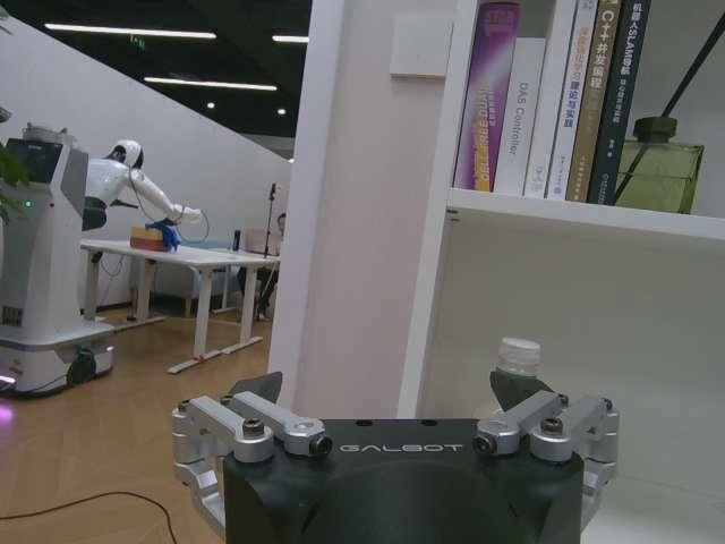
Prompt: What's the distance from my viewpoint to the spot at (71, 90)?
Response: It's roughly 351.5 centimetres from the lens.

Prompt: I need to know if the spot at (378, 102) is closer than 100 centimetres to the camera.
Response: yes

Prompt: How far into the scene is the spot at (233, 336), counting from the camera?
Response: Roughly 382.7 centimetres from the viewpoint.

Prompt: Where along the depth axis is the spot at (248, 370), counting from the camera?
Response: The spot at (248, 370) sits about 303.6 centimetres away.

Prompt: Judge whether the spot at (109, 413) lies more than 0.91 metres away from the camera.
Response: yes

